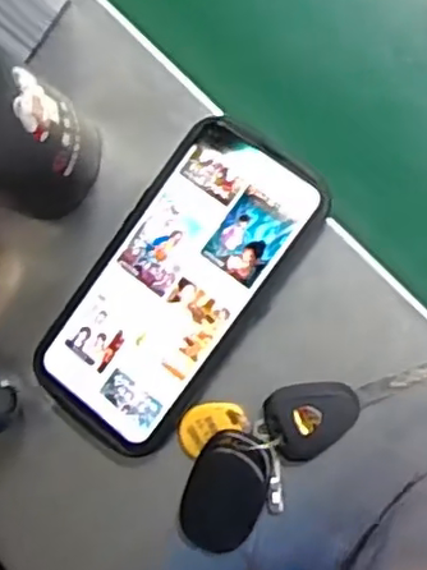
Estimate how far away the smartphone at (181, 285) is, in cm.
37.4
